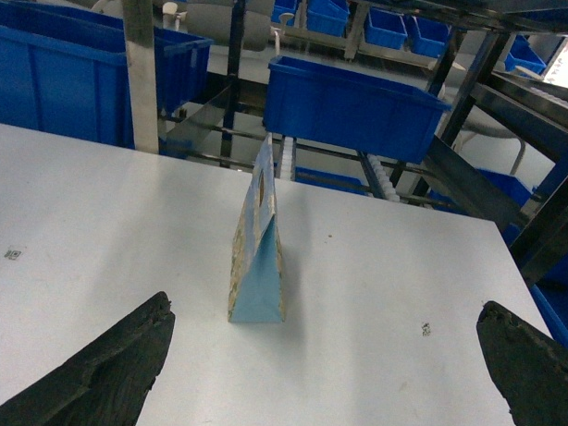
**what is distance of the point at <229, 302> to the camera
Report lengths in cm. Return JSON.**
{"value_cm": 38.8}

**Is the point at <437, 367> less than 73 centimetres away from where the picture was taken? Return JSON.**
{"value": true}

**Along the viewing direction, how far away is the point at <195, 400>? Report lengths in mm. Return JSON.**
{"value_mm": 315}

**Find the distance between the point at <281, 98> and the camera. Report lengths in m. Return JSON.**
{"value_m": 0.939}

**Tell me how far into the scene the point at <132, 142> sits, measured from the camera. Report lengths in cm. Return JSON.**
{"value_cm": 69.2}

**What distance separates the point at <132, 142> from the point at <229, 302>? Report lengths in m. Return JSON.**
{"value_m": 0.436}

